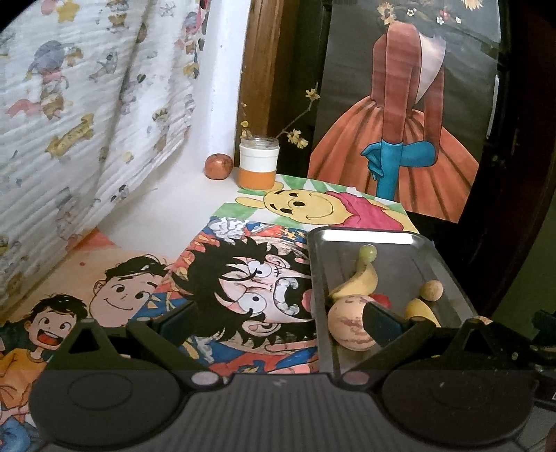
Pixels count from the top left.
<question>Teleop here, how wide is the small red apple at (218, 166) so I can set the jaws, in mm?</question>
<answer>approximately 66mm</answer>
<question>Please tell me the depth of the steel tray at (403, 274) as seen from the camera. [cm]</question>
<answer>approximately 32.2cm</answer>
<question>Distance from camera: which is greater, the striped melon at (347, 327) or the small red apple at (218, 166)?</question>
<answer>the small red apple</answer>
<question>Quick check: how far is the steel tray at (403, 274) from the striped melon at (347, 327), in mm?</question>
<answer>approximately 168mm</answer>
